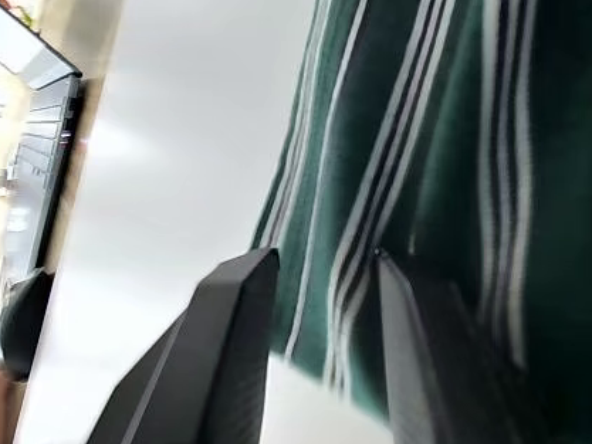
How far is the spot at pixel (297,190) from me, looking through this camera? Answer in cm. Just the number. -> 13.1
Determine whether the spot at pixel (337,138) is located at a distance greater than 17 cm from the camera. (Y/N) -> N.
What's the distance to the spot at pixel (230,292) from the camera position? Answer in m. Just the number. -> 0.073
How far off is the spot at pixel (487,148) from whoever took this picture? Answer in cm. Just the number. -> 8.8
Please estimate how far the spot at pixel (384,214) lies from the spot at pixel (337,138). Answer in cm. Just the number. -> 2.9
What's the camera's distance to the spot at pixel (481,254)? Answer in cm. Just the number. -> 8.6
